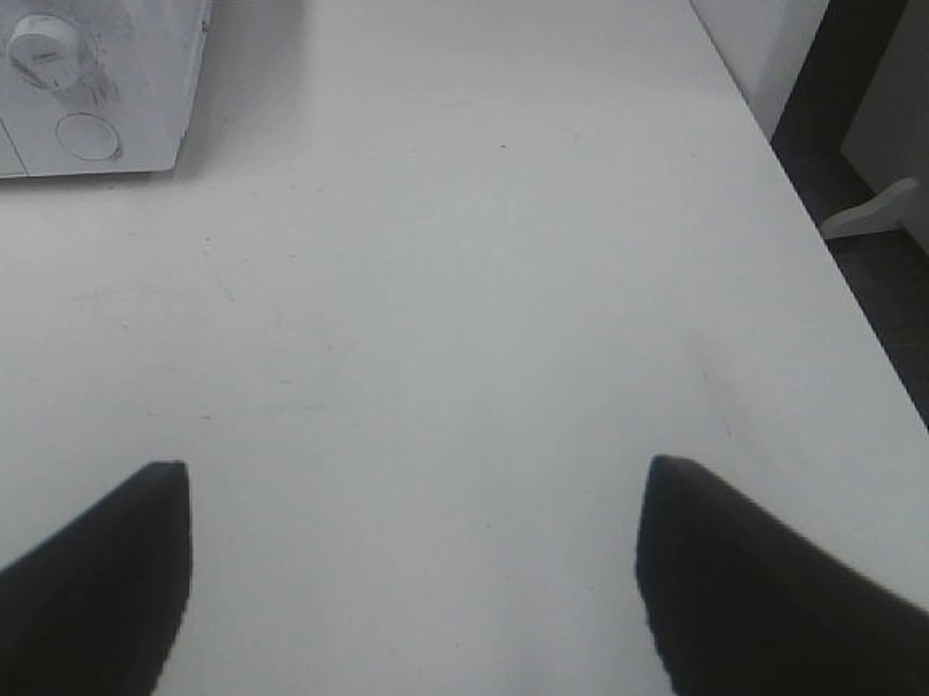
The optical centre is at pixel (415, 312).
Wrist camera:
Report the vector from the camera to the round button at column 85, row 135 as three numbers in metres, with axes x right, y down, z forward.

(-0.199, -0.105, 0.490)

